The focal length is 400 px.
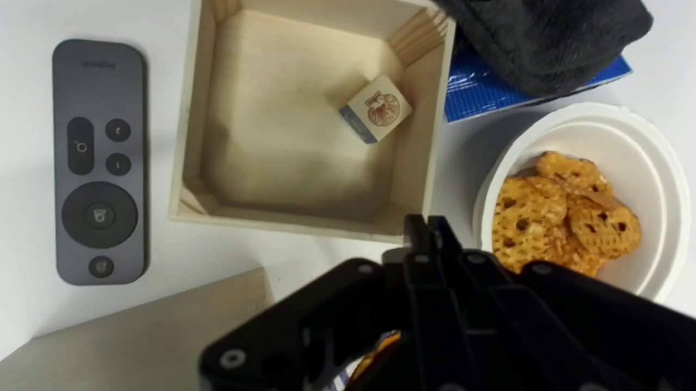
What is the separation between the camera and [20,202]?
226 mm

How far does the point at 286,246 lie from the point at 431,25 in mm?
159

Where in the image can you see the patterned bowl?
(341, 379)

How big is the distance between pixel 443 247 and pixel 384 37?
16.9cm

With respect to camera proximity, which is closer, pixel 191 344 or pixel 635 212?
pixel 191 344

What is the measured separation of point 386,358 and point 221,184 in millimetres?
186

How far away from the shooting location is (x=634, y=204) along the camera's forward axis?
0.278 m

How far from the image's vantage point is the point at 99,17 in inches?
8.97

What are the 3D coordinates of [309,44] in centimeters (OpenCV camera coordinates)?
(-2.6, -9.7, 25.4)

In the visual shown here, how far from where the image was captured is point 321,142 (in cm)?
26.0

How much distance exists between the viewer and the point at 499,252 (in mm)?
265

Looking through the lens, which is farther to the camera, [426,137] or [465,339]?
[426,137]

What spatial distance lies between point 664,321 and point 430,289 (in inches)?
2.21

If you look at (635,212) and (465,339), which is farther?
(635,212)

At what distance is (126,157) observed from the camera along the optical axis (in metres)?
0.230

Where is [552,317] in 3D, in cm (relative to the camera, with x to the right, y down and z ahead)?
(4.7, 2.8, 9.3)

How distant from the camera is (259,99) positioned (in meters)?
0.249

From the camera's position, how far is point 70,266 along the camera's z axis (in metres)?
0.228
